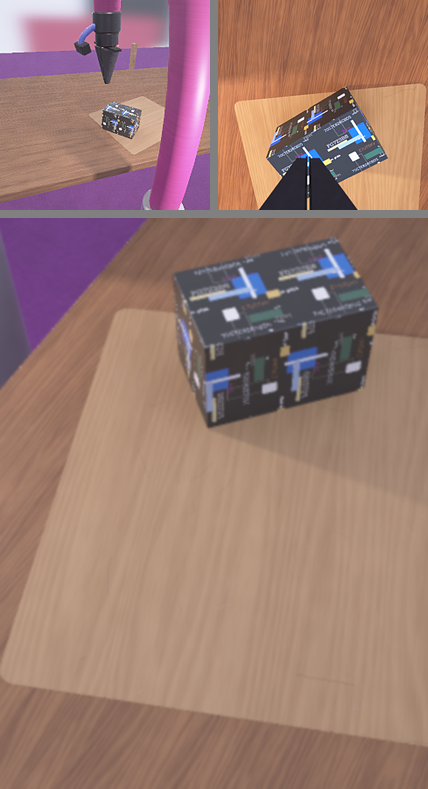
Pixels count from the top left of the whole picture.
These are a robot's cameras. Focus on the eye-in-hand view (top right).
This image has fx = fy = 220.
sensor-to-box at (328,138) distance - 9.4 inches.
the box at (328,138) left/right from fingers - 0.9 inches to the right.
